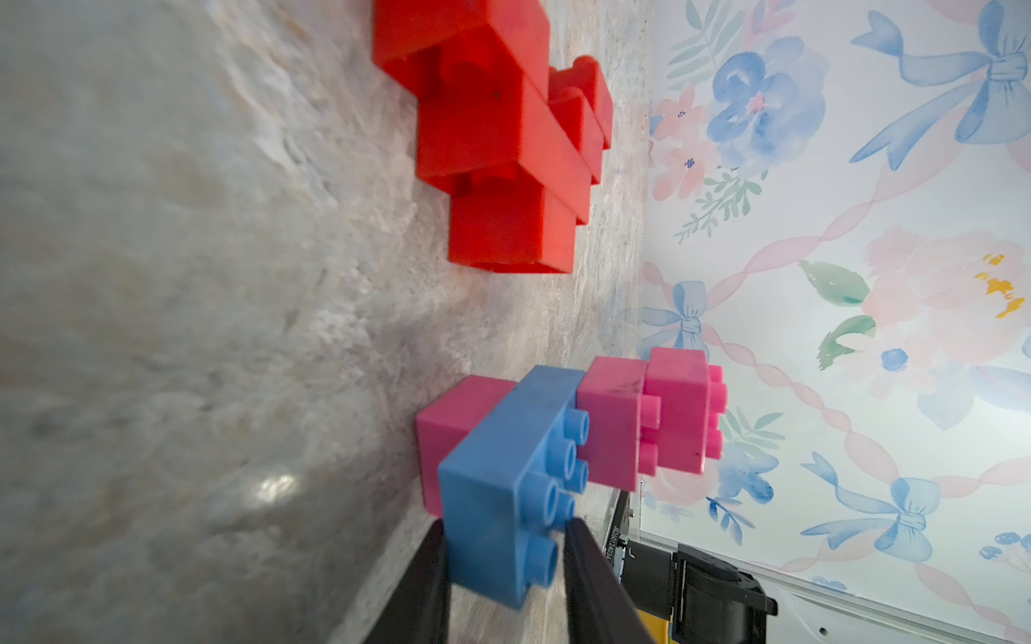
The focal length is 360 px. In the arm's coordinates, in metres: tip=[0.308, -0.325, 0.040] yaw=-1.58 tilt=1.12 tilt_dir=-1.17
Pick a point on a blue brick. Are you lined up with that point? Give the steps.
Blue brick: pixel (501, 503)
Spot straight below the gripper: (435, 506)
Gap right in the picture ≈ -0.019 m (measured parallel to the ground, though from here the point appears right of the landing spot)
Gap up in the picture ≈ 0.020 m
Picture right, in the arm's axes = (cos(yaw), sin(yaw)) = (cos(-1.58), sin(-1.58)) = (-0.009, -1.000)
Picture up, in the arm's axes = (-sin(yaw), cos(yaw)) = (1.000, -0.009)
Move = gap right × picture right + gap up × picture up = -0.019 × (-0.009, -1.000) + 0.020 × (1.000, -0.009) = (0.020, 0.019) m
Target = tip + move = (0.308, -0.325) + (0.020, 0.019) = (0.328, -0.306) m
Length of the move = √(0.020² + 0.019²) = 0.028 m
Lined up (within 0.02 m)? 0.028 ≥ 0.02, so no
